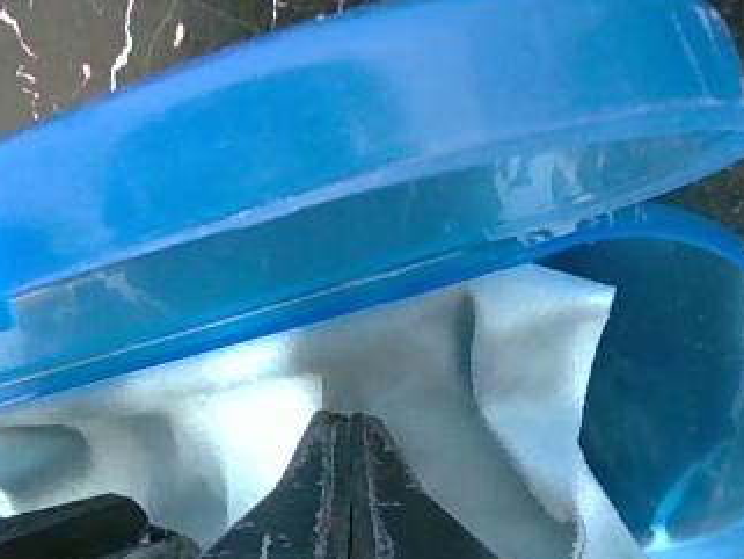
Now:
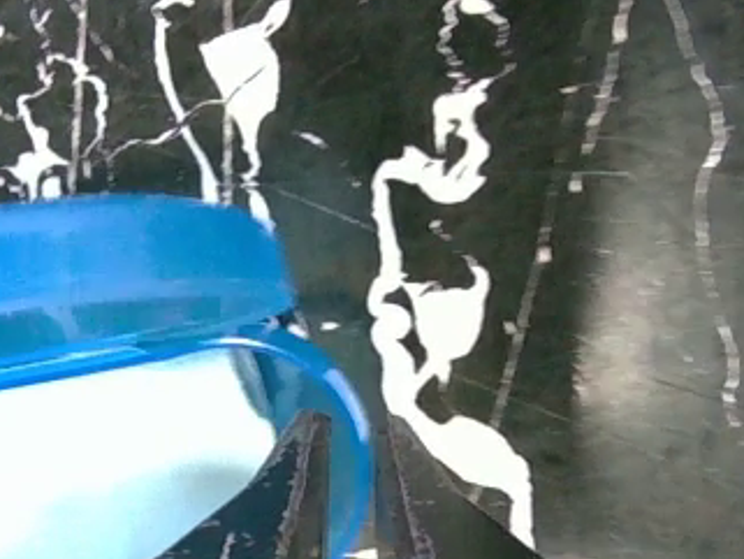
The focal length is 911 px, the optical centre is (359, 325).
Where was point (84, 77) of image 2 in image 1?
hidden
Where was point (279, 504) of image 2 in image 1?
on the gripper
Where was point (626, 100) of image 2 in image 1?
out of view
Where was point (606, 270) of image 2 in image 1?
out of view
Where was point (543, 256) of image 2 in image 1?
out of view
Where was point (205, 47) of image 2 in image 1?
out of view
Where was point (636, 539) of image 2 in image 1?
out of view
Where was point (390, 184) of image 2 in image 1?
out of view
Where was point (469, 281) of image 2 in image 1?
out of view
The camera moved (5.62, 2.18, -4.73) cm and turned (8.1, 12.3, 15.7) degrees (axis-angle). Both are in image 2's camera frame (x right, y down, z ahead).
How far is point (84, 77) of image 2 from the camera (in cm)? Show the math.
In image 1: hidden, so can't triangulate
Estimated depth ~ 18.0 cm
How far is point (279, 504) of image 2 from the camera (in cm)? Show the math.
In image 1: it moves with the camera, so can't triangulate
Estimated depth ~ 10.3 cm
